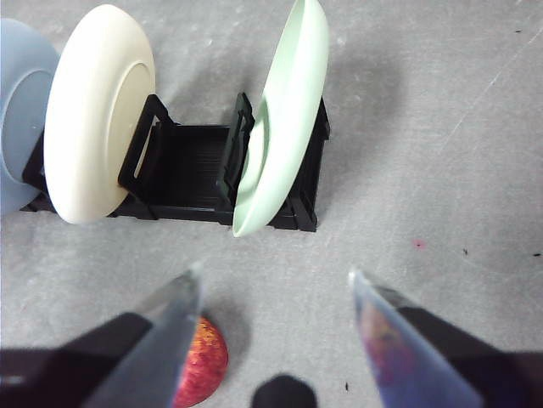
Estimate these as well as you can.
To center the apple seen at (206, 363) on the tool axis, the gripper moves 5 centimeters to the left and 14 centimeters down.
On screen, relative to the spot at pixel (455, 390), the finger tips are higher.
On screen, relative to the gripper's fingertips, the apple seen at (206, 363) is lower.
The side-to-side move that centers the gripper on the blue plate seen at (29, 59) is 23 centimeters to the left.
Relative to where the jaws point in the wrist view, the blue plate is 7 centimeters up.
